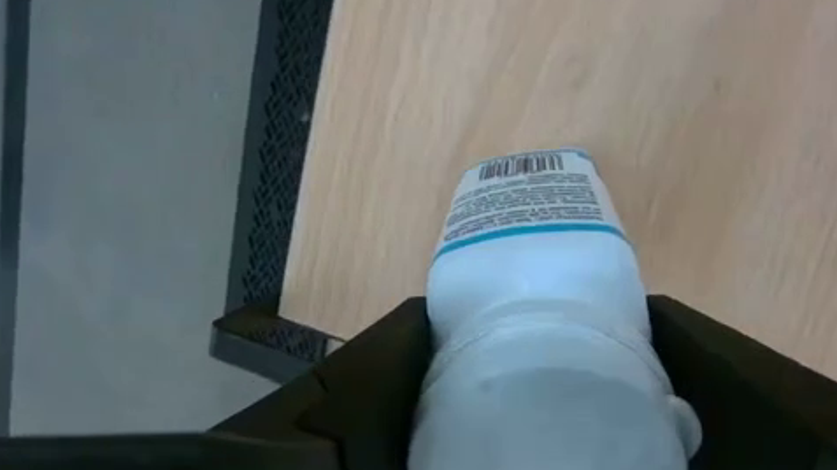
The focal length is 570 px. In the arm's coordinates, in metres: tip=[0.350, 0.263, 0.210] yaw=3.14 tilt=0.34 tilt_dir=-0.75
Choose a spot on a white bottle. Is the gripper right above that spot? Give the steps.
White bottle: pixel (543, 362)
Going straight down, the gripper lands at: (537, 324)
Offset right in the image ≈ 0.008 m
Offset up in the image ≈ 0.007 m (measured parallel to the ground, though from here the point appears below the landing spot)
Image right, in the arm's axes = (cos(yaw), sin(yaw)) = (cos(3.14), sin(3.14)) = (-1.000, 0.002)
Image up, in the arm's axes = (-sin(yaw), cos(yaw)) = (-0.002, -1.000)
Move = offset right · image right + offset up · image up = 0.008 · (-1.000, 0.002) + 0.007 · (-0.002, -1.000) = (-0.008, -0.007) m
New position = tip + move = (0.350, 0.263) + (-0.008, -0.007) = (0.342, 0.256) m
Length of the move = √((-0.008)² + (-0.007)²) = 0.011 m
Lined up (within 0.02 m)? 0.011 < 0.02, so yes
